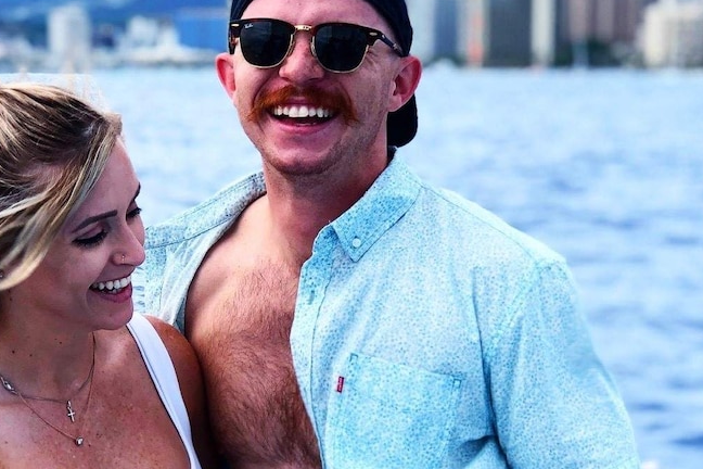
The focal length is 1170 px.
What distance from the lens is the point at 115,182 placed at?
247 centimetres

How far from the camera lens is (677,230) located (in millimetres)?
22291

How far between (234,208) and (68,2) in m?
7.65

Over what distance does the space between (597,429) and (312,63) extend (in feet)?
3.42

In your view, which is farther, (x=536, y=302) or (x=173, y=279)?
(x=173, y=279)

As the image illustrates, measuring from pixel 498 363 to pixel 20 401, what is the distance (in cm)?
105

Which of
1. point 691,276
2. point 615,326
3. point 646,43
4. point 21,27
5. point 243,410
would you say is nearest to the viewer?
point 243,410

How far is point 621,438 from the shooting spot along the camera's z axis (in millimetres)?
2617

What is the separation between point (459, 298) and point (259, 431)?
67cm

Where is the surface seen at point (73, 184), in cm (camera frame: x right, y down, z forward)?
(-57, -10, 239)

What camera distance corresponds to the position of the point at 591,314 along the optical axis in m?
15.2

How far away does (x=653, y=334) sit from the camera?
47.3 feet

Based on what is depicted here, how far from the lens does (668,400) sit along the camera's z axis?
11.7 meters

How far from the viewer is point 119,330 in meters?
2.85

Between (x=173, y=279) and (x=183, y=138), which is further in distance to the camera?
(x=183, y=138)

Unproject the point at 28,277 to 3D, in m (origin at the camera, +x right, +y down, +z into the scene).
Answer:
(-0.68, 0.09, 2.45)

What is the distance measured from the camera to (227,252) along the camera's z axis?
3167 millimetres

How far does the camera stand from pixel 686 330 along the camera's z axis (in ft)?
48.6

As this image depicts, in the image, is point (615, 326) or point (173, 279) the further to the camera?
point (615, 326)

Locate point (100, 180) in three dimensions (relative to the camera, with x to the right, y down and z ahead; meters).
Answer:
(-0.53, -0.11, 2.44)

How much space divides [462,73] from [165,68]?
212ft

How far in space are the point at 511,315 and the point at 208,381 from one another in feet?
2.97

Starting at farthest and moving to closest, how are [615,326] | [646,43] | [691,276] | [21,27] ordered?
[646,43]
[691,276]
[615,326]
[21,27]
